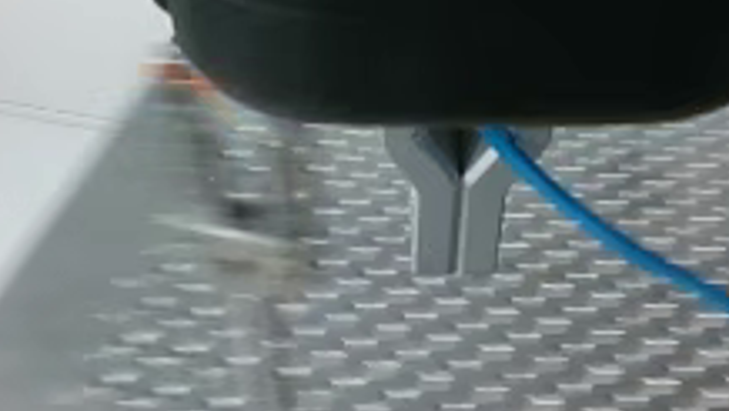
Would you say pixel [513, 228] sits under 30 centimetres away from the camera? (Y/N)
N

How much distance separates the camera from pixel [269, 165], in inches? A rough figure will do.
~10 inches

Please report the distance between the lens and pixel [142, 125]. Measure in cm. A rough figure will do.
~49 centimetres

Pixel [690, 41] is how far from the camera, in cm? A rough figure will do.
~9 centimetres

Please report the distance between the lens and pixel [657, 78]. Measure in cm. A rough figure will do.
~9 centimetres

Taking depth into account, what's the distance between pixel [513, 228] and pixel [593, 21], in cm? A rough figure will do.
~36 centimetres

